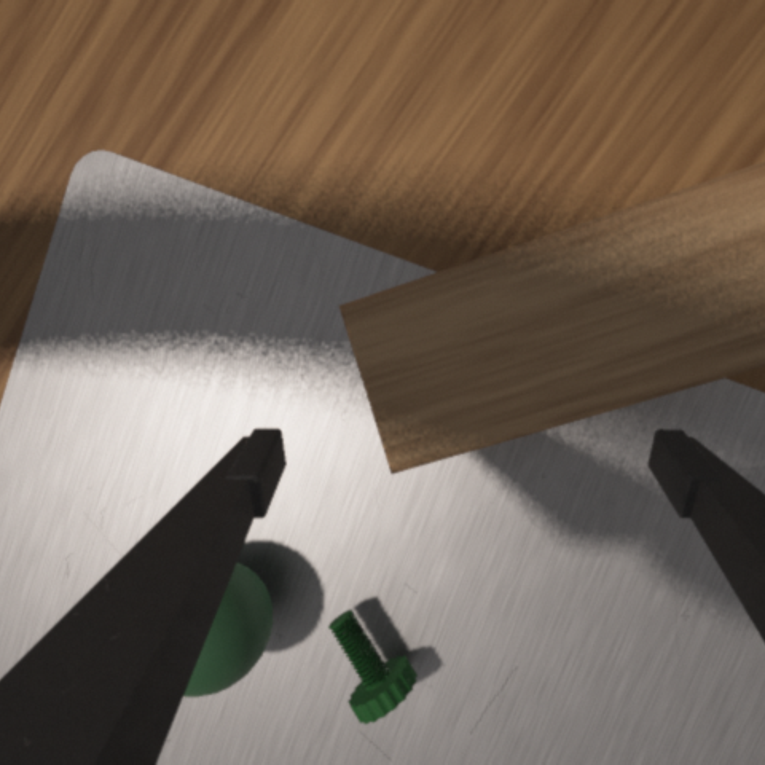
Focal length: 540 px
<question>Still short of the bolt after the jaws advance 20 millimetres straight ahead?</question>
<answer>no</answer>
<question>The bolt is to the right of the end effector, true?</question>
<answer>no</answer>
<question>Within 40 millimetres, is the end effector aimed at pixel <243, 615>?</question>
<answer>no</answer>
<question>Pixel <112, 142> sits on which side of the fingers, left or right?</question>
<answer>left</answer>
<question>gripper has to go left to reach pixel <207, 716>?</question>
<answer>yes</answer>
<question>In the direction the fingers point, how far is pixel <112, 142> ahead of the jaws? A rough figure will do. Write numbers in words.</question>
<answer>one hundred fourteen millimetres</answer>
